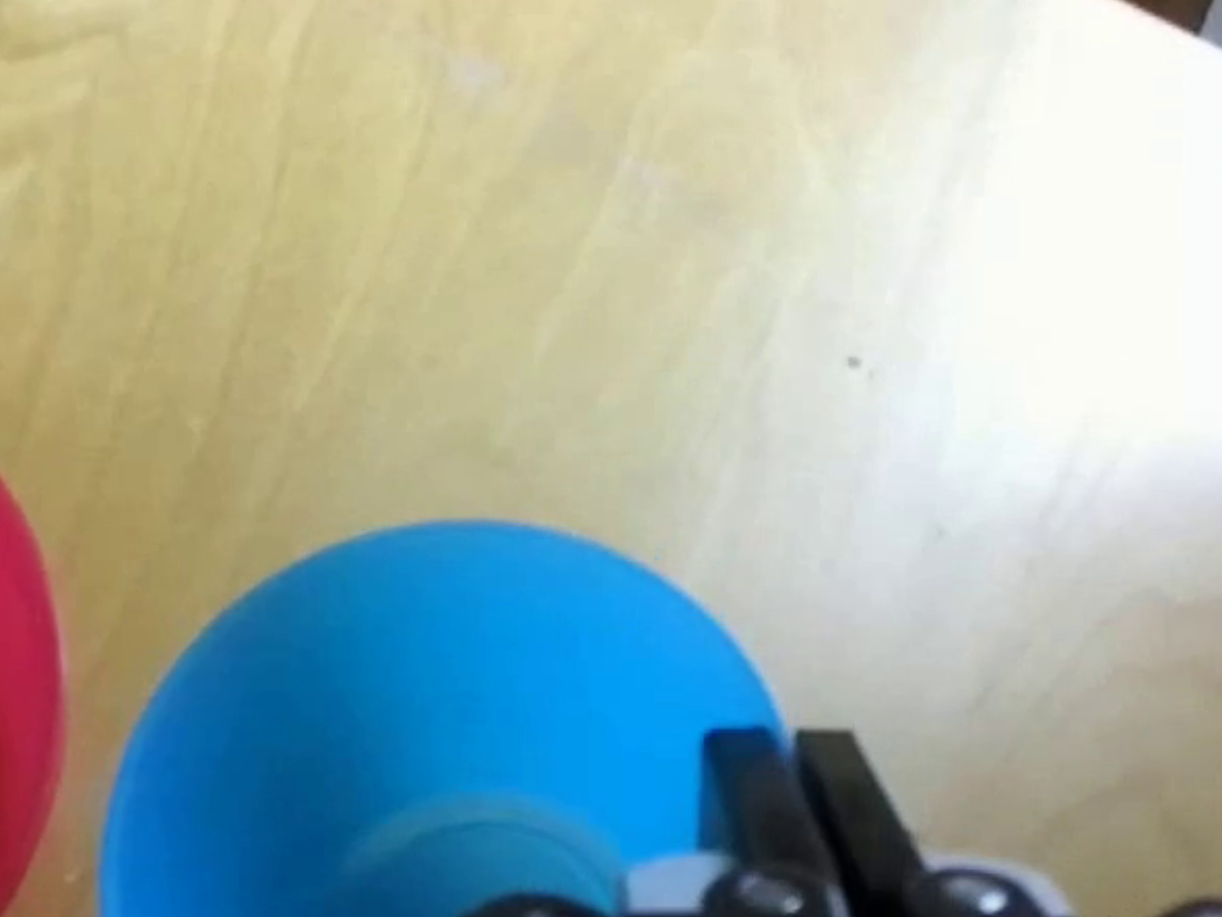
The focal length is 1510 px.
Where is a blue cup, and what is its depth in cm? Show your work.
Pixel: (411, 754)
Endpoints: (101, 882), (719, 626)
Apparent size = sqrt((719 - 101)**2 + (882 - 626)**2) = 669 px
Physical size ~ 7.6 cm
Depth = focal length * physical size / apparent size = 1510 * 7.6 / 669 = 17.2 cm
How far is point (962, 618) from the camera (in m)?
0.281
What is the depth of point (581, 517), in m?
0.275
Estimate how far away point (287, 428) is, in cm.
27.3
